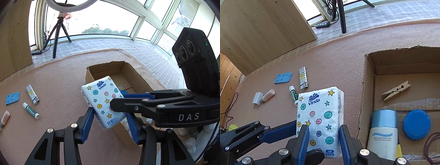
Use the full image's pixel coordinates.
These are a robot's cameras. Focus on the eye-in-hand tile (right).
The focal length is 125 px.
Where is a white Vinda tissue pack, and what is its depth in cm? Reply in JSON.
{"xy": [321, 117], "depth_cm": 12.3}
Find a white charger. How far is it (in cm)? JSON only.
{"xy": [257, 99], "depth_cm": 41.5}
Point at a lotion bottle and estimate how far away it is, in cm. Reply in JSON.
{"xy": [383, 133], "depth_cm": 16.1}
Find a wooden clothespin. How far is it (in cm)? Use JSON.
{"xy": [396, 90], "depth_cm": 19.2}
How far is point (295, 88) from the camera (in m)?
0.360
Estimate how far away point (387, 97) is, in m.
0.197
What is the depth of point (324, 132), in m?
0.118
